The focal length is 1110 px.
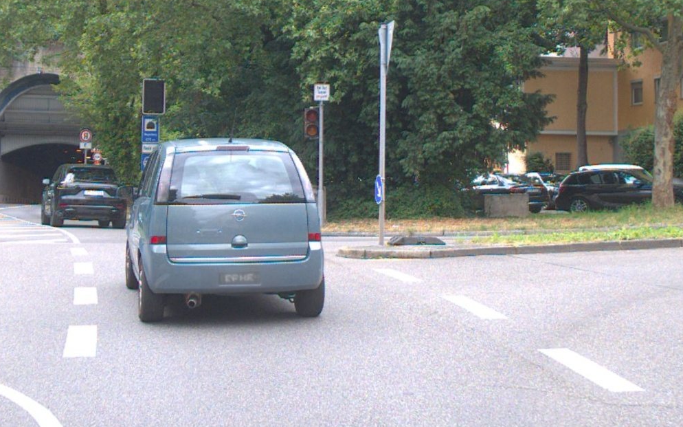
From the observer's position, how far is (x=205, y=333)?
30.7 ft

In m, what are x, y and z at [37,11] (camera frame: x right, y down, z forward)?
(-11.77, -7.45, 41.94)

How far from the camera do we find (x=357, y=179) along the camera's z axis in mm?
31716

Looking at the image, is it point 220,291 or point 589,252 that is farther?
point 589,252

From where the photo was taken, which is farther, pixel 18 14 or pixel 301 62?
pixel 18 14

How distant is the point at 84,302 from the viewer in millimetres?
11277

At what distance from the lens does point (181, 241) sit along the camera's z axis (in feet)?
29.6

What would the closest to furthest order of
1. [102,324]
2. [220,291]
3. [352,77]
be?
[220,291], [102,324], [352,77]

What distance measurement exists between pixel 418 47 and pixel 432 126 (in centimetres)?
195

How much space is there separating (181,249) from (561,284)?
532 centimetres

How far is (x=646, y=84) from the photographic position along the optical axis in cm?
5857

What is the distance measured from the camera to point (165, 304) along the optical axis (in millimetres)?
9200

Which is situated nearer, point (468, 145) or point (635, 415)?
point (635, 415)

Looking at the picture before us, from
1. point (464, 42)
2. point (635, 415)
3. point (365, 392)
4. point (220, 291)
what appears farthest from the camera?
point (464, 42)

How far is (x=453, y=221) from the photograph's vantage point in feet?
96.0

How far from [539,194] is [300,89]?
41.9ft

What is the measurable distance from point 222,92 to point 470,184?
342 inches

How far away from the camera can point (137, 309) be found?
10932 mm

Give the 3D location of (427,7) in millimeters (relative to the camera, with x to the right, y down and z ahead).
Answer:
(2104, -4807, 27274)

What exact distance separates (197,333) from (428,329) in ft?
6.51

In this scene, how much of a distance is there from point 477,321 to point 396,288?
2.46m

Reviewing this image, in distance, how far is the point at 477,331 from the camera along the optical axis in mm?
9500

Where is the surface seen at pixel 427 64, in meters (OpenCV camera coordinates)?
(2.09, -3.47, 27.24)
